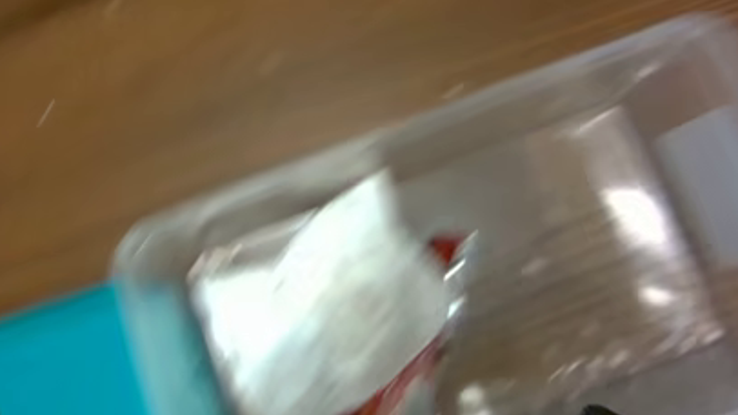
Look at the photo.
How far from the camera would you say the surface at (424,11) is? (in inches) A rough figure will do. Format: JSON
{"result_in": 16}
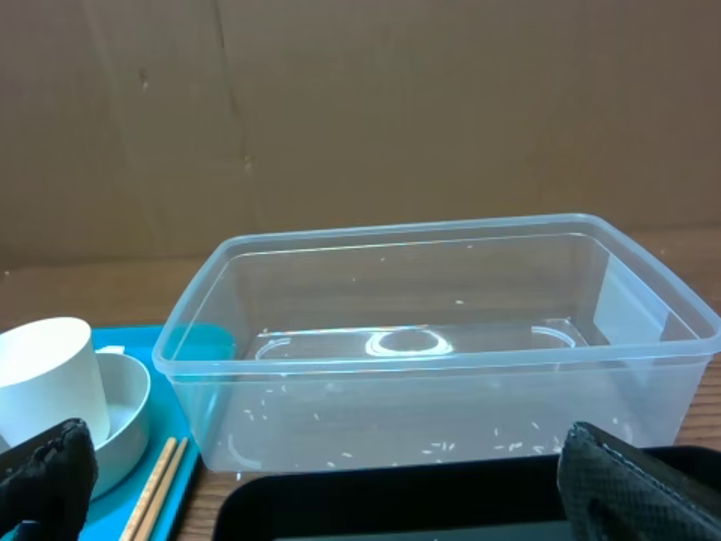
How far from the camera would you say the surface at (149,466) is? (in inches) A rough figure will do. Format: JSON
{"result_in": 13}
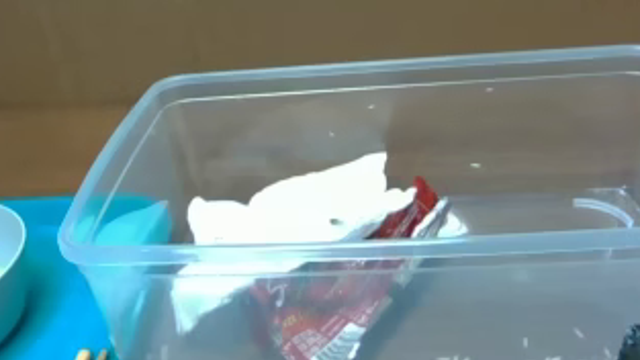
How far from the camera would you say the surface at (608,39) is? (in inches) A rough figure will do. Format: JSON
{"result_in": 23}
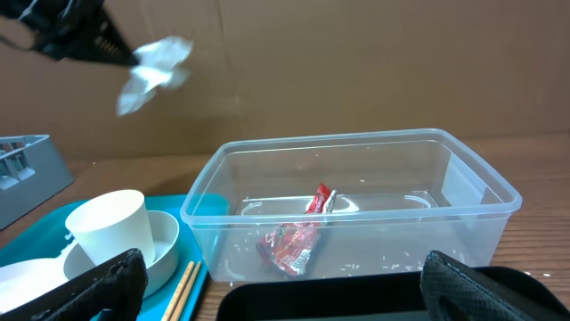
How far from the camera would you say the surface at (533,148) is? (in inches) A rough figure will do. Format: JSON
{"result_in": 21}
